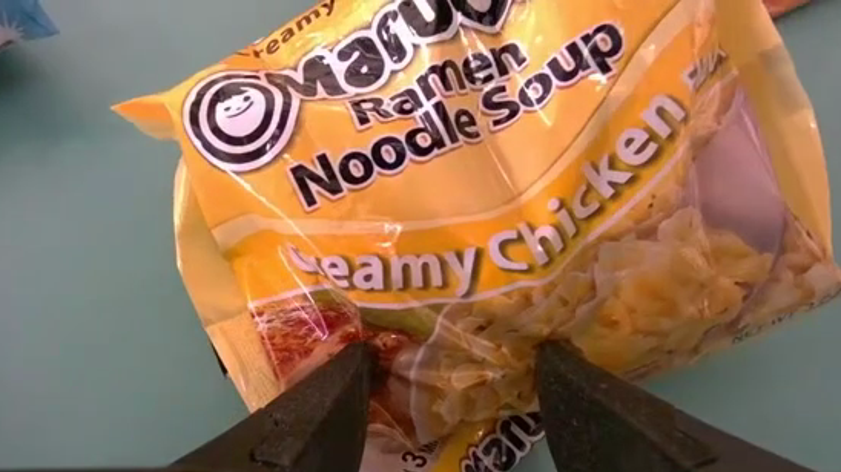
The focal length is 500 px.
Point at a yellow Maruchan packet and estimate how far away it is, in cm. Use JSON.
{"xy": [496, 199], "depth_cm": 8.9}
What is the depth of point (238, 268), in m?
0.096
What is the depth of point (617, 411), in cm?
7.3
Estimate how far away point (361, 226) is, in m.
0.090
